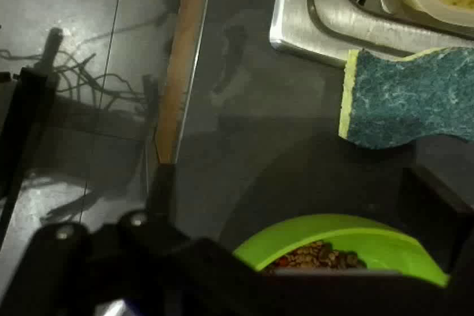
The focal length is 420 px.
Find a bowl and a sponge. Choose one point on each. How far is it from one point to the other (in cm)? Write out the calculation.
Bowl: at (314, 227), depth ≈ 24.5 cm
Sponge: at (416, 96), depth ≈ 30.2 cm
Difference in the image plane ≈ 12.1 cm
Depth difference = 30.2 - 24.5 = 5.7 cm
Straight-line distance = √(difference in the image plane² + depth difference²) = √(12.1² + 5.7²) = 13.4 cm
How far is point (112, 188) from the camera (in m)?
1.158
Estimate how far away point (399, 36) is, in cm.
31.2
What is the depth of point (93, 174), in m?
1.144
